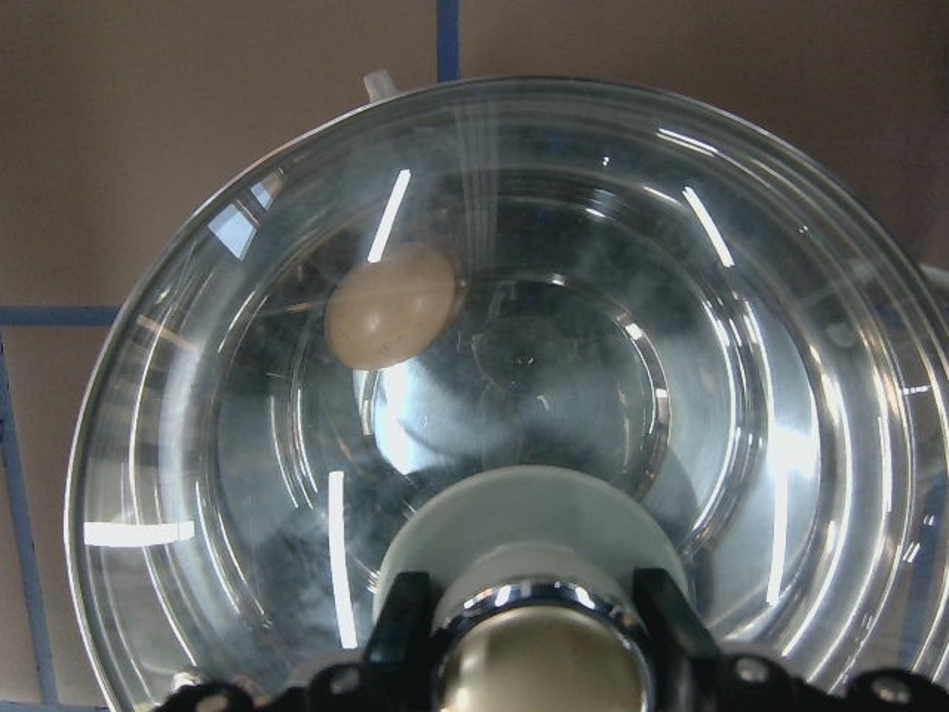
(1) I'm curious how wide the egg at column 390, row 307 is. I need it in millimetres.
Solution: approx. 50 mm
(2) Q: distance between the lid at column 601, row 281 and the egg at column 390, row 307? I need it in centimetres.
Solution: approx. 7.8 cm
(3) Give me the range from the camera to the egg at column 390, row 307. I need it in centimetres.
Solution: approx. 23.9 cm
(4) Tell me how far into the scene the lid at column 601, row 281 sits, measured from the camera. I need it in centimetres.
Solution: approx. 25.4 cm
